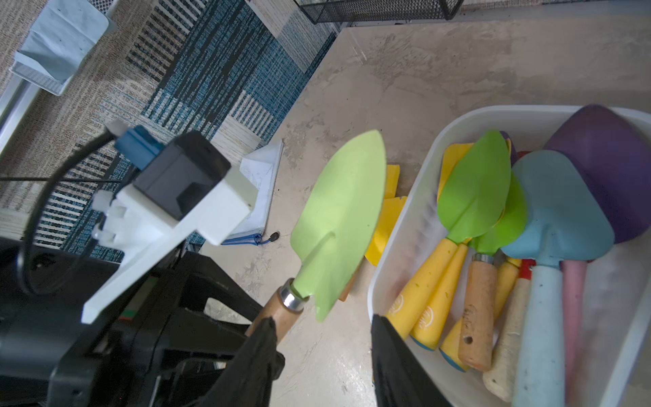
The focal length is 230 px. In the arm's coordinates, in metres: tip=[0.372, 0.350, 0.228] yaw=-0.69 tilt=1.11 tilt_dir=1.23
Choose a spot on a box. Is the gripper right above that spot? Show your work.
Box: at (405, 225)
Where the gripper would land: (424, 341)
Error right in the picture ≈ 0.006 m (measured parallel to the ground, though from here the point appears left of the landing spot)
Error up in the picture ≈ 0.101 m
Picture right, in the arm's axes = (cos(yaw), sin(yaw)) = (cos(-0.69), sin(-0.69)) = (0.771, -0.637)
Picture up, in the arm's axes = (-sin(yaw), cos(yaw)) = (0.637, 0.771)
Move = error right × picture right + error up × picture up = 0.006 × (0.771, -0.637) + 0.101 × (0.637, 0.771) = (0.069, 0.074) m
New position = tip + move = (0.372, 0.350) + (0.069, 0.074) = (0.441, 0.424) m
Length of the move = √(0.069² + 0.074²) = 0.101 m
Lined up (within 0.02 m)? 0.101 ≥ 0.02, so no
